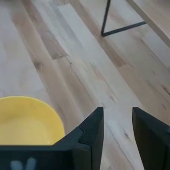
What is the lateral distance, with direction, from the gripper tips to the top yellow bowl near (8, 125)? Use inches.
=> left 5.7 inches
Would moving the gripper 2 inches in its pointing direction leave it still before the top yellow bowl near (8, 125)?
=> yes
